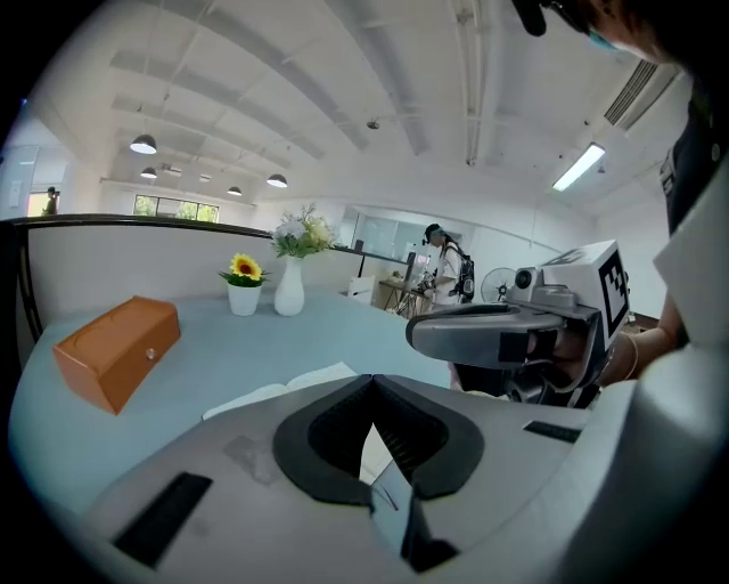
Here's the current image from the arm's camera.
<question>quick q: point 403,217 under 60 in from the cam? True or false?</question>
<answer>False.</answer>
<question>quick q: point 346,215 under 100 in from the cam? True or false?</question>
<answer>False.</answer>
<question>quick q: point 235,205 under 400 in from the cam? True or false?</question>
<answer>True.</answer>
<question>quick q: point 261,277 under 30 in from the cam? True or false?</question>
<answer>True.</answer>
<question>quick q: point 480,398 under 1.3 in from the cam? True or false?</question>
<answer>False.</answer>
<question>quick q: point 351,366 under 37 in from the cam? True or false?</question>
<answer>True.</answer>
